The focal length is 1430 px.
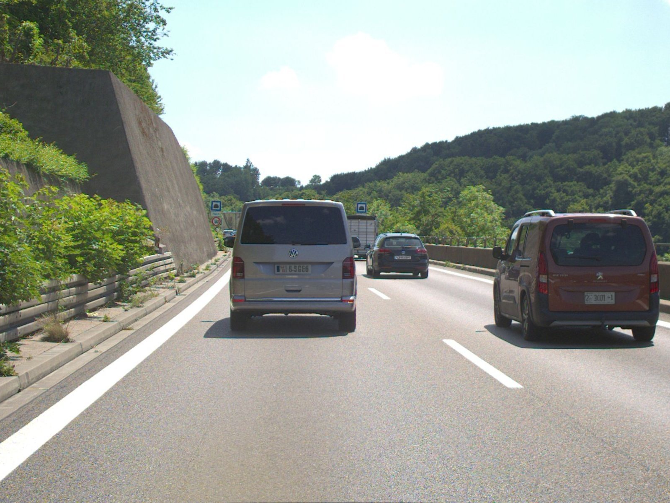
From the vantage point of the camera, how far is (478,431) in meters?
11.0

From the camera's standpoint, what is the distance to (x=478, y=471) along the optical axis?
9.14 m

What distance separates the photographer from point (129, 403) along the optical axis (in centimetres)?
1251

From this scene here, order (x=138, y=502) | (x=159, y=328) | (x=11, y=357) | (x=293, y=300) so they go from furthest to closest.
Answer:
1. (x=159, y=328)
2. (x=293, y=300)
3. (x=11, y=357)
4. (x=138, y=502)

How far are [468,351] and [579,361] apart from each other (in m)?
1.71

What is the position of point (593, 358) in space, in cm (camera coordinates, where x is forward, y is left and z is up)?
(1816, -328, -134)

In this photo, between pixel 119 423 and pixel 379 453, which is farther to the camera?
pixel 119 423

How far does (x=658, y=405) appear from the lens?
13014mm

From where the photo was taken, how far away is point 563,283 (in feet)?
61.9

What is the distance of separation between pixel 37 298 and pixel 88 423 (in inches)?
172

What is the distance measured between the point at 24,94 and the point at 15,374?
1046 inches

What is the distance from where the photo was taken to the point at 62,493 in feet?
27.1

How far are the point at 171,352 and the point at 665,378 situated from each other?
580 cm

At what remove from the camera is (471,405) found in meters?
12.4

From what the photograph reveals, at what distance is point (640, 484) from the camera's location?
8.77m

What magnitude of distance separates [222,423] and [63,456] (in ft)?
6.43

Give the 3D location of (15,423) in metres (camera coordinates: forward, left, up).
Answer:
(11.23, 2.50, -1.34)

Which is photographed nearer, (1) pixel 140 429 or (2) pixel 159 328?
(1) pixel 140 429

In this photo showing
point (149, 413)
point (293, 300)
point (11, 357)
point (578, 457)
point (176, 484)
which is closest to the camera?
point (176, 484)

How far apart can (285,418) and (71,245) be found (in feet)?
28.2

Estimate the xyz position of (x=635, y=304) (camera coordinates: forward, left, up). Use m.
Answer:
(18.76, -3.92, -0.68)

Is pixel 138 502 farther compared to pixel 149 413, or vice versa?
pixel 149 413

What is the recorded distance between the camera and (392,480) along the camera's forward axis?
8783mm
